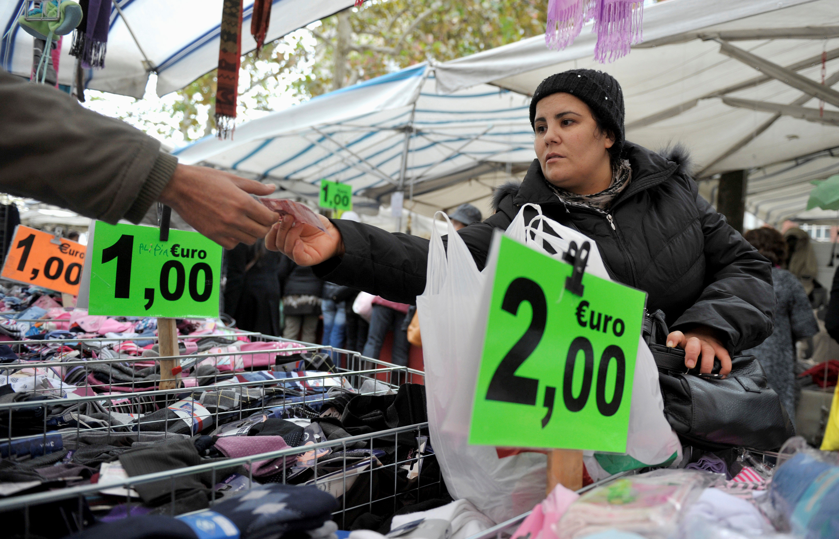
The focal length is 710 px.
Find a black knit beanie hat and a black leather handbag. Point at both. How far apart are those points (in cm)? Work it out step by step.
Black knit beanie hat: at (591, 96), depth ≈ 157.2 cm
Black leather handbag: at (717, 398), depth ≈ 129.2 cm
Difference in the image plane ≈ 63.5 cm
Depth difference = 157.2 - 129.2 = 28.0 cm
Total distance = √(difference in the image plane² + depth difference²) = √(63.5² + 28.0²) = 69.4 cm
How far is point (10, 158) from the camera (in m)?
1.069
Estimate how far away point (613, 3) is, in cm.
180.3
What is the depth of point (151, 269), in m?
1.890
